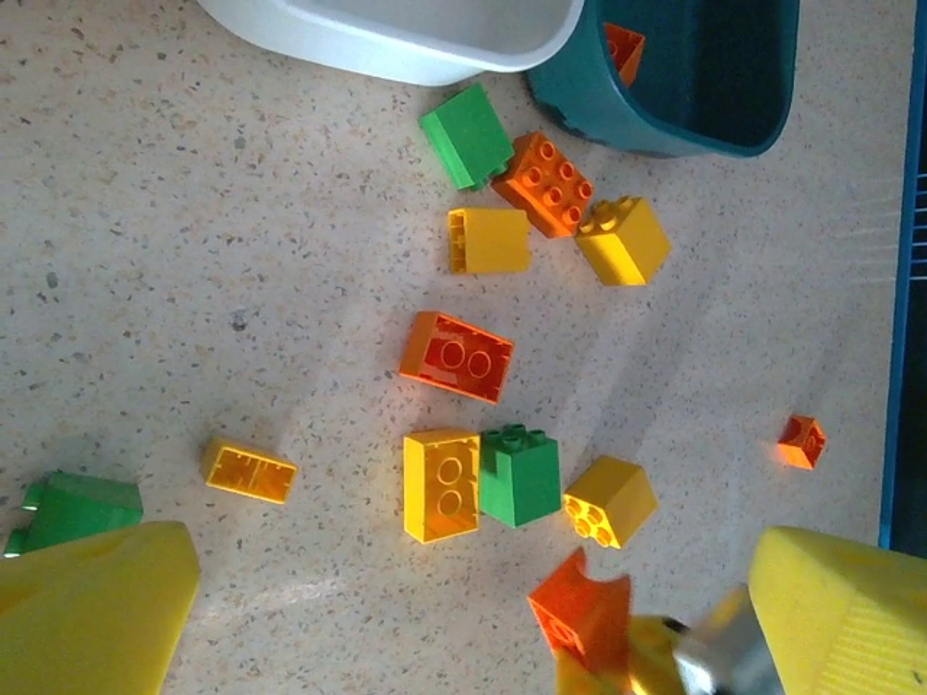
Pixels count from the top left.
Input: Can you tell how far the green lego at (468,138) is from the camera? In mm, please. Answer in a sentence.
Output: From the lens, the green lego at (468,138) is about 267 mm away.
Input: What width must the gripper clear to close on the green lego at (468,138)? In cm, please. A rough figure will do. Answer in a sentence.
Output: The physical width of the green lego at (468,138) comes out to 3 cm.
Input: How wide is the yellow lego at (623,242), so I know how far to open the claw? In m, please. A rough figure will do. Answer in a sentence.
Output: The width of the yellow lego at (623,242) is 0.04 m.
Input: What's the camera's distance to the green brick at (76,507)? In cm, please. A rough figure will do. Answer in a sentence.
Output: The distance between the lens and the green brick at (76,507) is 18 cm.
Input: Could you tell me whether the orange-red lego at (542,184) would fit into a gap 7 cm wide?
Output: Yep.
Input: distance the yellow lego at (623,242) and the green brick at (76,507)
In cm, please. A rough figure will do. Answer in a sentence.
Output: Taking depth into account, the yellow lego at (623,242) and the green brick at (76,507) are 27 cm apart.
